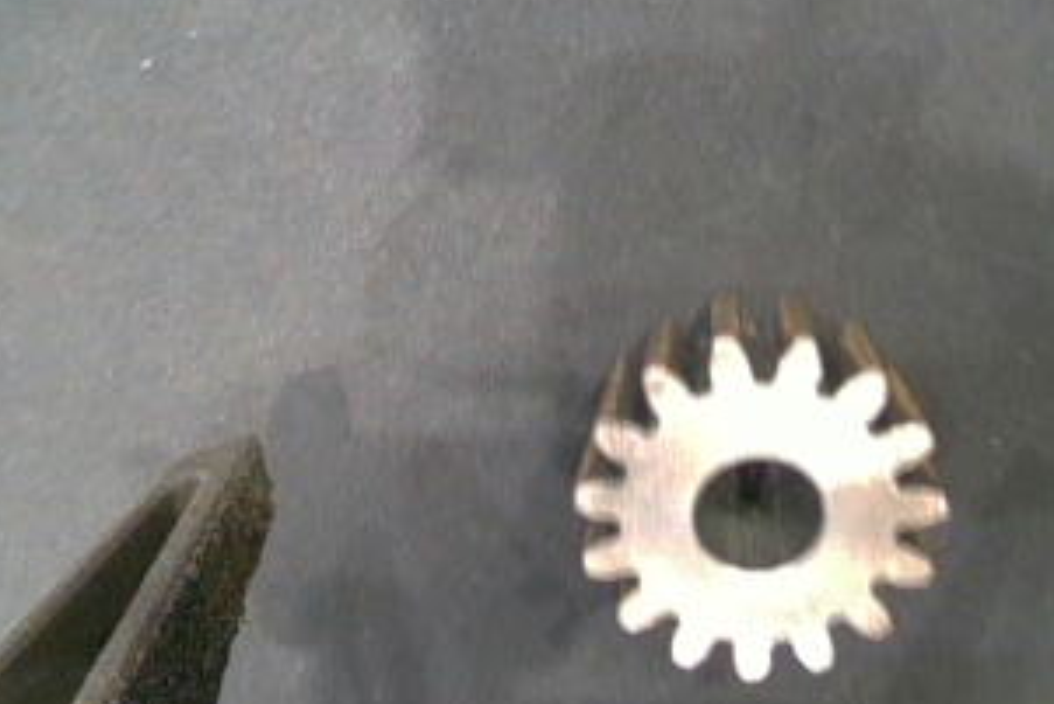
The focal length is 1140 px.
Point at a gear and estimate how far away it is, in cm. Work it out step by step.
Pixel: (786, 429)
Edges: (623, 581), (908, 396)
Size in pixels = √((908 - 623)² + (581 - 396)²) = 340 px
Actual size ≈ 4.0 cm
Depth = focal length × actual size / size in pixels = 1140 × 4.0 / 340 = 13.4 cm
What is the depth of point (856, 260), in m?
0.141
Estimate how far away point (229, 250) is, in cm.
14.8
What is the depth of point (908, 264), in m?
0.141
